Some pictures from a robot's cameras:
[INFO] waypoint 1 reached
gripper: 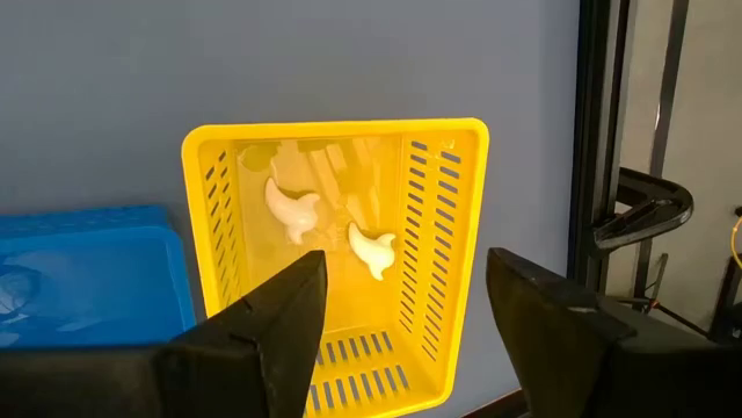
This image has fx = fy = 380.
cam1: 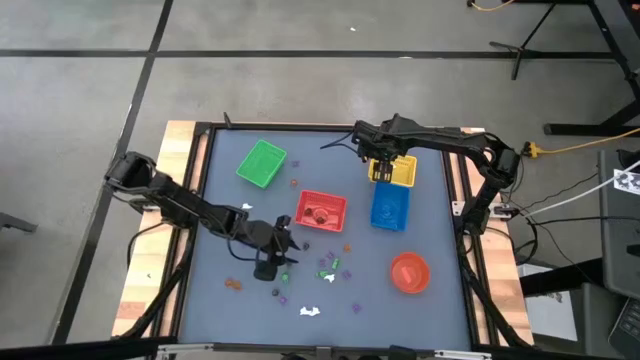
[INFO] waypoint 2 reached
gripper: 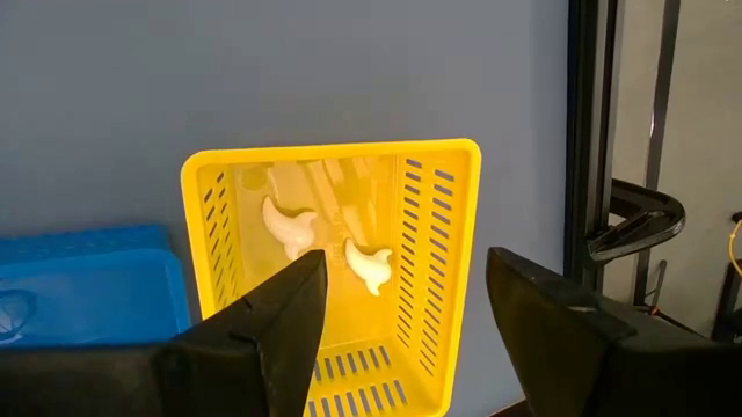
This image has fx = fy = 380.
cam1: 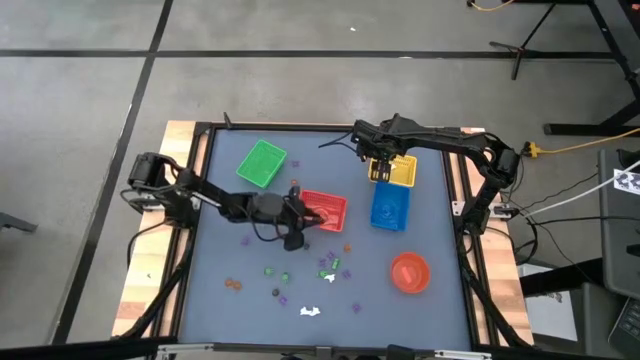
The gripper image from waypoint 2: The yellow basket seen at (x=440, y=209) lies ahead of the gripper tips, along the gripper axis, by 0.07 meters.
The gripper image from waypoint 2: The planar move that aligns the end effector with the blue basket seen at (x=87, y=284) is 0.14 meters to the left and 0.04 meters down.
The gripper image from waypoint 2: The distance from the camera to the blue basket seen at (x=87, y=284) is 0.17 meters.
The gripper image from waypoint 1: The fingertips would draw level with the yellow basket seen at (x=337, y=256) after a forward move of 0.09 meters.
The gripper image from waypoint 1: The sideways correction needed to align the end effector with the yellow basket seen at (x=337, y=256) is 0.03 meters to the left.
